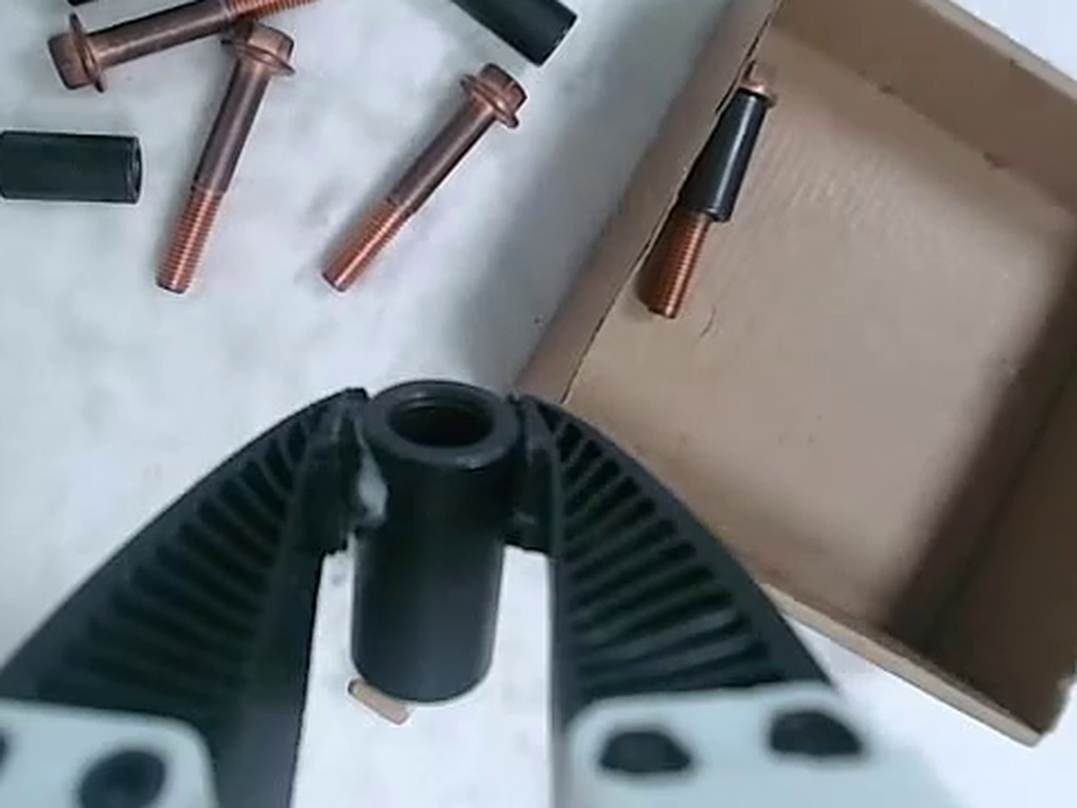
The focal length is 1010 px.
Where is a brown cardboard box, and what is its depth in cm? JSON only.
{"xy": [896, 389], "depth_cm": 30.7}
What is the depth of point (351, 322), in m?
0.285
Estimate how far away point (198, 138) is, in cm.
27.7
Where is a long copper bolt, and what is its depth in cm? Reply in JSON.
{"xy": [492, 97], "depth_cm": 27.4}
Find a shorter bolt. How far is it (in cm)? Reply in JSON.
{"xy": [712, 187], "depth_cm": 27.7}
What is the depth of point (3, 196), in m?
0.257
